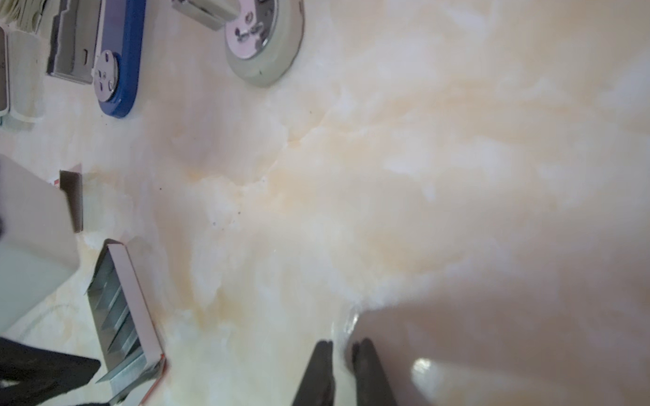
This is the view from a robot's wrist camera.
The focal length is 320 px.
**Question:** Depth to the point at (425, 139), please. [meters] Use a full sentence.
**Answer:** The z-distance from the camera to the point at (425, 139) is 0.088 meters.

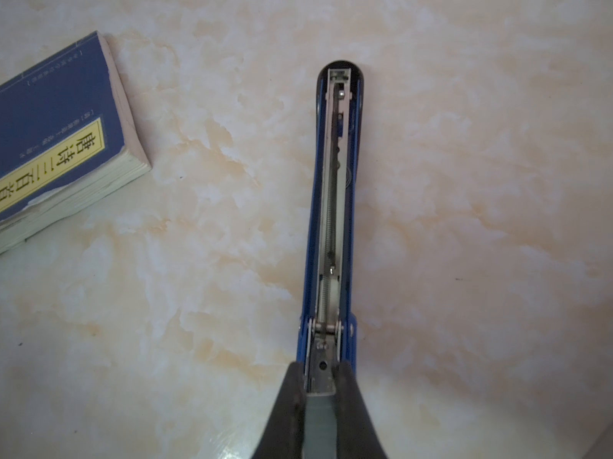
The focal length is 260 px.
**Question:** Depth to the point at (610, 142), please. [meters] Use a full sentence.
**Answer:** The z-distance from the camera to the point at (610, 142) is 0.145 meters.

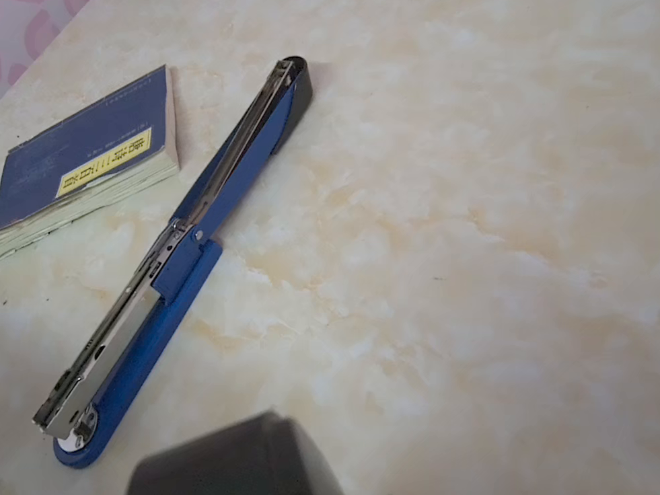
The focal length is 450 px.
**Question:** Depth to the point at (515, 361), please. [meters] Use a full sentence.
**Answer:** The z-distance from the camera to the point at (515, 361) is 0.215 meters.

